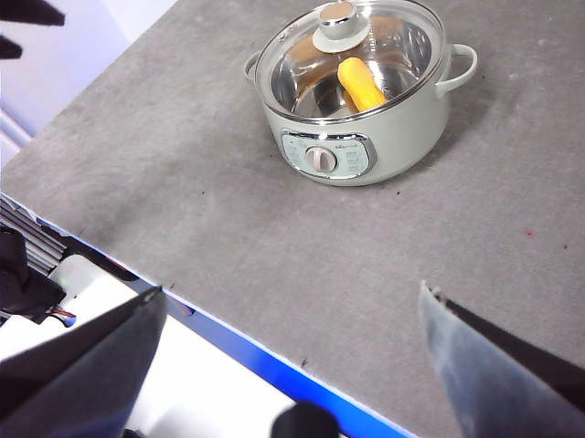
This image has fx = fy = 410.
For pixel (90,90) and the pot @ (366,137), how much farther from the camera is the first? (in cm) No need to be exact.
43 cm

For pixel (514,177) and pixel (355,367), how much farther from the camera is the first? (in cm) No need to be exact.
7 cm

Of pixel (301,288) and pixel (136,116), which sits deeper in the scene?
pixel (136,116)

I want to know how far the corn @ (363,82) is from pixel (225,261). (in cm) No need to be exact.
30 cm

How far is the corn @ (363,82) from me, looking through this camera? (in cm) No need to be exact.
54 cm

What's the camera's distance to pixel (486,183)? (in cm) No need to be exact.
51 cm

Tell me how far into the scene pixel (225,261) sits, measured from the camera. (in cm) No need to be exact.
55 cm

